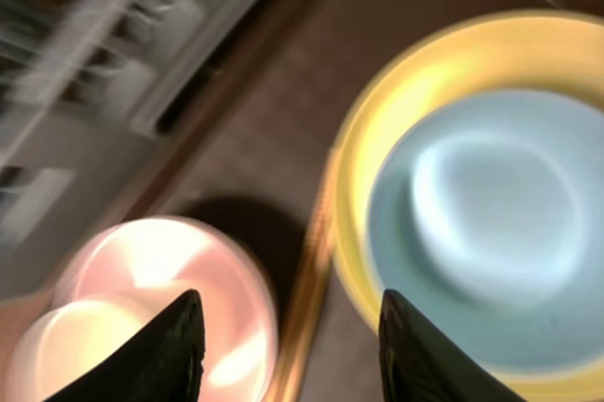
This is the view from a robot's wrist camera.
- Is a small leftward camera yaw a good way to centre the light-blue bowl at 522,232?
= no
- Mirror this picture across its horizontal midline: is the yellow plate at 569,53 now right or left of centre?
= right
